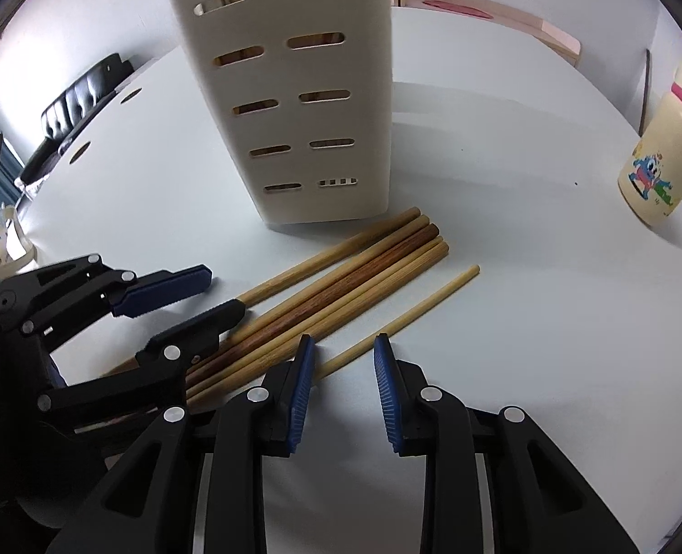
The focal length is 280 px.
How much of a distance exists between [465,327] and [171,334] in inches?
5.39

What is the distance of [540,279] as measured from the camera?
138 mm

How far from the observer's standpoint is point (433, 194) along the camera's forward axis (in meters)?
0.17

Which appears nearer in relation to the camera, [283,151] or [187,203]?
[283,151]

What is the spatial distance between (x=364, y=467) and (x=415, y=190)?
0.16 m

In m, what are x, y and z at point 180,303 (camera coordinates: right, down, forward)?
(-0.097, 0.016, 0.148)

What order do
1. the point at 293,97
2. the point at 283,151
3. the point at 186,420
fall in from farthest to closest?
the point at 283,151 → the point at 293,97 → the point at 186,420

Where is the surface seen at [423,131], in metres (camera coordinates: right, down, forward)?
(0.068, -0.120, 0.202)

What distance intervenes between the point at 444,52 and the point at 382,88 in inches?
14.91

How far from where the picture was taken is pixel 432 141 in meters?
0.20

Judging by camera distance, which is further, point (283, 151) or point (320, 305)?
point (320, 305)

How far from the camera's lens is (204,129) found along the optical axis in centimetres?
23.6

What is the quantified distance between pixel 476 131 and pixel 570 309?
0.17 m

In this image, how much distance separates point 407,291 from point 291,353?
0.07 metres

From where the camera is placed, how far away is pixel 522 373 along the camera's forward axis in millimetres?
116

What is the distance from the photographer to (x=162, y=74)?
40.3cm

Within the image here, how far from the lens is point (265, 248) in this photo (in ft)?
0.53

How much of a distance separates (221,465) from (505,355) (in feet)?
0.44

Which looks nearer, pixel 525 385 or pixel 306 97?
pixel 306 97

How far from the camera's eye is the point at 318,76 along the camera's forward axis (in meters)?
0.08

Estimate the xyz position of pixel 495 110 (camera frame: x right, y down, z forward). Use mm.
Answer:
(162, -174, 220)

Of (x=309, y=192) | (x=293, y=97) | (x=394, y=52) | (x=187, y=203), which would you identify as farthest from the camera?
(x=394, y=52)

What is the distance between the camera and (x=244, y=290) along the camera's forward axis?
5.87 inches
